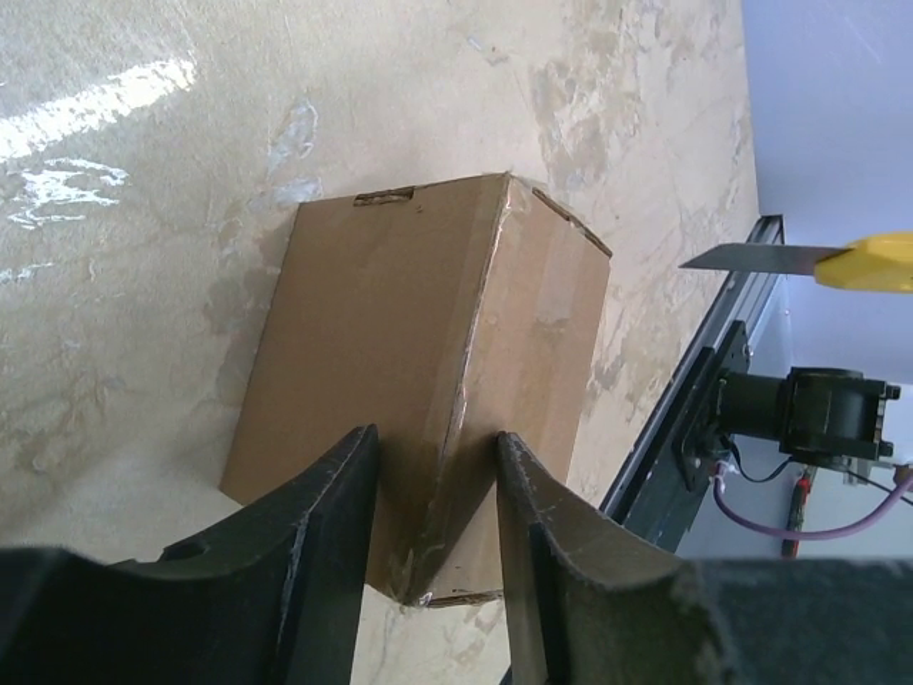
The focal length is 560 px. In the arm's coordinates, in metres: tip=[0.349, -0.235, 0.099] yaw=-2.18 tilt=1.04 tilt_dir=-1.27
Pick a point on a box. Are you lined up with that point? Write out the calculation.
Box: at (414, 343)
Where the gripper would land, going straight down: (434, 438)
Gap right in the picture ≈ -0.002 m
Gap up in the picture ≈ 0.025 m
Picture right, in the arm's axes = (cos(yaw), sin(yaw)) = (cos(-2.18), sin(-2.18)) = (-0.572, -0.820)
Picture up, in the arm's axes = (-sin(yaw), cos(yaw)) = (0.820, -0.572)
Move = gap right × picture right + gap up × picture up = -0.002 × (-0.572, -0.820) + 0.025 × (0.820, -0.572) = (0.022, -0.013) m
Target = tip + move = (0.349, -0.235) + (0.022, -0.013) = (0.371, -0.248) m
Distance to move = √(0.022² + (-0.013)²) = 0.026 m
Lined up (within 0.02 m)? 0.026 ≥ 0.02, so no
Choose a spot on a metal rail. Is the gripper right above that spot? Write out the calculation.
Metal rail: at (685, 428)
Where the gripper would land, going straight down: (434, 438)
Gap right in the picture ≈ 0.412 m
Gap up in the picture ≈ -0.084 m
Picture right, in the arm's axes = (cos(yaw), sin(yaw)) = (cos(-2.18), sin(-2.18)) = (-0.572, -0.820)
Picture up, in the arm's axes = (-sin(yaw), cos(yaw)) = (0.820, -0.572)
Move = gap right × picture right + gap up × picture up = 0.412 × (-0.572, -0.820) + (-0.084) × (0.820, -0.572) = (-0.305, -0.290) m
Target = tip + move = (0.349, -0.235) + (-0.305, -0.290) = (0.044, -0.525) m
Distance to move = √((-0.305)² + (-0.290)²) = 0.421 m
Lined up (within 0.02 m)? 0.421 ≥ 0.02, so no
